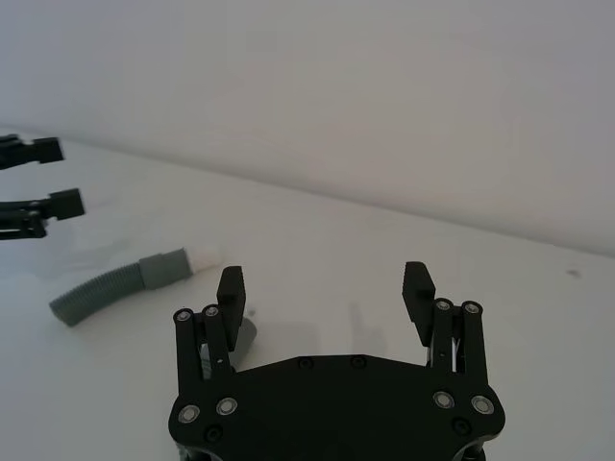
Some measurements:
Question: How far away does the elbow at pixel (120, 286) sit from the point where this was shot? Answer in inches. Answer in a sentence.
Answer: The elbow at pixel (120, 286) sits about 12.1 inches away.

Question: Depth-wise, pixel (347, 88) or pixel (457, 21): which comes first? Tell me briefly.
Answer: Pixel (457, 21), I think.

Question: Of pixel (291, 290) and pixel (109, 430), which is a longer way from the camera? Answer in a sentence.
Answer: Pixel (291, 290) is more distant.

